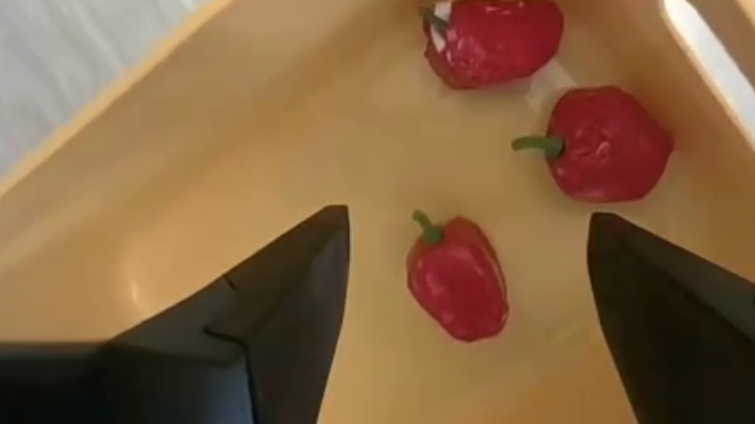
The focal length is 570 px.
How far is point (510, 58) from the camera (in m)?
0.151
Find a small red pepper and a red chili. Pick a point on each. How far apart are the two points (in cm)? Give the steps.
Small red pepper: pixel (606, 145), depth: about 16.0 cm
Red chili: pixel (494, 40), depth: about 14.8 cm
Offset in the image plane: about 4.3 cm
Depth offset = 16.0 - 14.8 = 1.2 cm
Straight-line distance = sqrt(offset in the image plane^2 + depth offset^2) = sqrt(4.3^2 + 1.2^2) = 4.5 cm
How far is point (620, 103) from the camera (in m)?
0.160
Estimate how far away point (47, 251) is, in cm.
15.2
